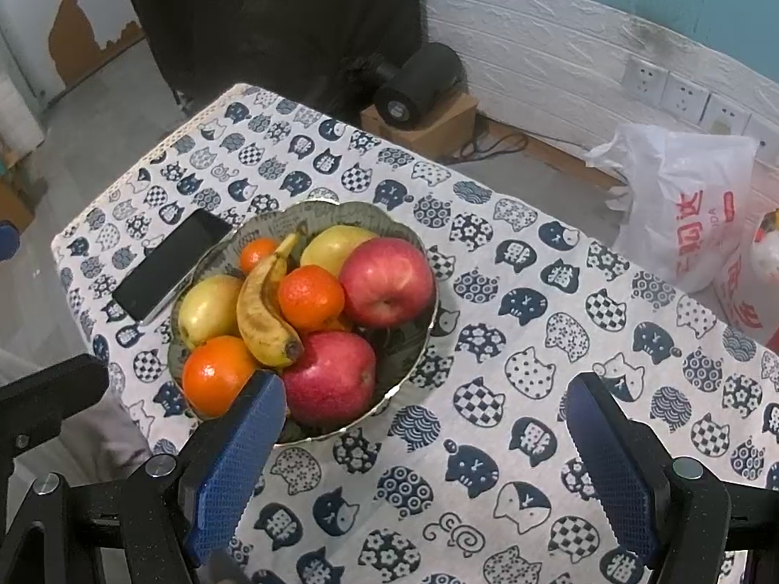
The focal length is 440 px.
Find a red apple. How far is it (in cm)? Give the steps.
Pixel: (388, 278)
Opposite edges: (343, 289), (432, 274)
Size in pixels = √((432 - 343)² + (289 - 274)²) = 90 px
Actual size ≈ 6.7 cm
Distance = focal length × actual size / size in pixels = 440 × 6.7 / 90 = 32.8 cm
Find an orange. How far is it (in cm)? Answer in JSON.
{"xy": [218, 368], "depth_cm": 28.7}
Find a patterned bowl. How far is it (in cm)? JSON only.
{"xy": [400, 349], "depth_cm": 33.4}
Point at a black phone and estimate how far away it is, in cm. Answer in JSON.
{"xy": [152, 285], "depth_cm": 41.7}
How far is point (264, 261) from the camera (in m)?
0.362
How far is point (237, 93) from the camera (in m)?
0.602
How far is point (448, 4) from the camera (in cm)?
87.4
